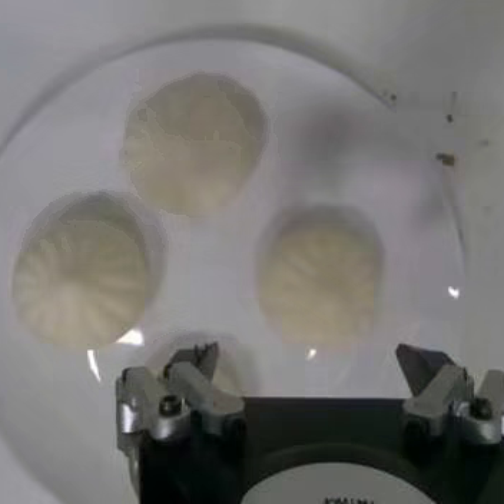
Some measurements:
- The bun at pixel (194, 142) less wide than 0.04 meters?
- No
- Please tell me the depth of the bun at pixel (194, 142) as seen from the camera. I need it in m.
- 0.300 meters
